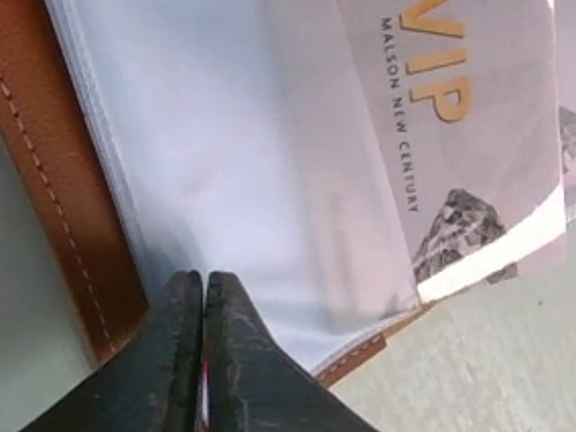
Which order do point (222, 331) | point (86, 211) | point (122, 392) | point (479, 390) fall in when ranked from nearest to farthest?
point (122, 392)
point (222, 331)
point (86, 211)
point (479, 390)

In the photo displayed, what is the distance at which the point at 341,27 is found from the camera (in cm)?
15.8

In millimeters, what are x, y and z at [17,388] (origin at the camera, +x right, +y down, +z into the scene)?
(-45, 28, 141)

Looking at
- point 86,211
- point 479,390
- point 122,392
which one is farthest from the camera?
point 479,390

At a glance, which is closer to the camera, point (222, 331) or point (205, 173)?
point (222, 331)

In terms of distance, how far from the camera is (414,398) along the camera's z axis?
197 millimetres

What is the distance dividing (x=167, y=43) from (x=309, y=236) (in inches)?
1.78

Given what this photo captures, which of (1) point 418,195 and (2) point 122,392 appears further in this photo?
(1) point 418,195

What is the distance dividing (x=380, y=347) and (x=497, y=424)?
4.6 cm

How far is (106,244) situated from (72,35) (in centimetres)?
3.4

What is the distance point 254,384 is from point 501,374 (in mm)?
133

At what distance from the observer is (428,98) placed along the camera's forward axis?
0.548ft

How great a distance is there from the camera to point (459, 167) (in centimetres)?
17.4

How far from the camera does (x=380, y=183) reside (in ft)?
0.550

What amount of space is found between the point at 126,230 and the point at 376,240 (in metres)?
0.051

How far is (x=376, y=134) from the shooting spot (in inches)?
6.51

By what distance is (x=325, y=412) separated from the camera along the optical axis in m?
0.087

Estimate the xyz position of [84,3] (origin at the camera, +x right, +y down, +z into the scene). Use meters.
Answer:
(-0.031, -0.032, 0.129)

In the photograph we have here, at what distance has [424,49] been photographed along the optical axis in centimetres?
16.4

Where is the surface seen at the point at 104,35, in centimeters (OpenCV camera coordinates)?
(-2.8, -2.8, 13.2)

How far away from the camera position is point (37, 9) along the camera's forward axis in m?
0.128

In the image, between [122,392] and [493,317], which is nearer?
[122,392]
